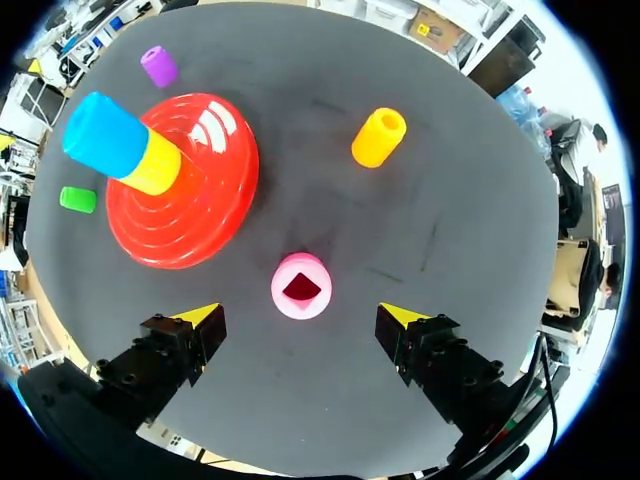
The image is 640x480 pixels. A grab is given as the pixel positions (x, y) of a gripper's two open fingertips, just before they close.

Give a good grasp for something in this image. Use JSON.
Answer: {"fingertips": [[348, 125], [401, 161]]}

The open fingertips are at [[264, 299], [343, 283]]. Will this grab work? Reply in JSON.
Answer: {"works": true}

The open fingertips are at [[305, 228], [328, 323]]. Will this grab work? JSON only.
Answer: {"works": true}

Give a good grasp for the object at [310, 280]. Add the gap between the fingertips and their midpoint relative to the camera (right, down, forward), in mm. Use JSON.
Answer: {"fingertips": [[262, 280], [342, 281]], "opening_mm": 55, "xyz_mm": [-4, 33, 143]}

